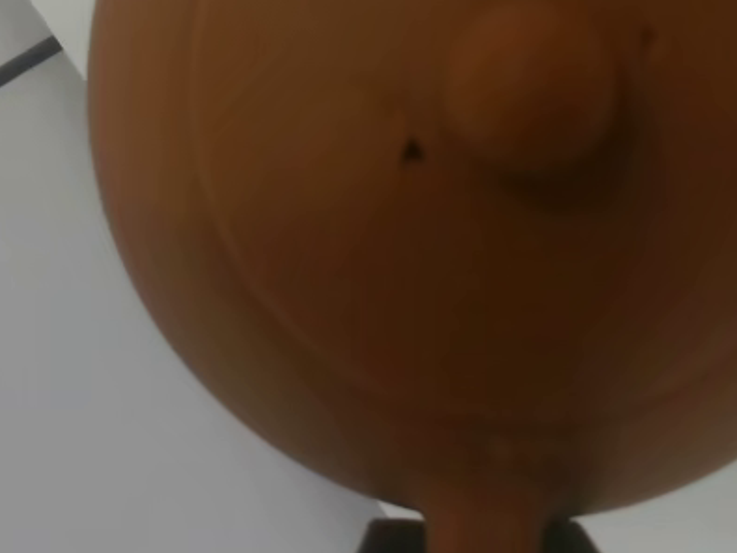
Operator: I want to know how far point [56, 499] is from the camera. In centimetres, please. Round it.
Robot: approximately 32 centimetres
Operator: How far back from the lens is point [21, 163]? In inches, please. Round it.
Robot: approximately 11 inches
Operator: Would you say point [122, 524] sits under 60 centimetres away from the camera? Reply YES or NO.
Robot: YES
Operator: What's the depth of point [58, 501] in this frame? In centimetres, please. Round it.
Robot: approximately 32 centimetres
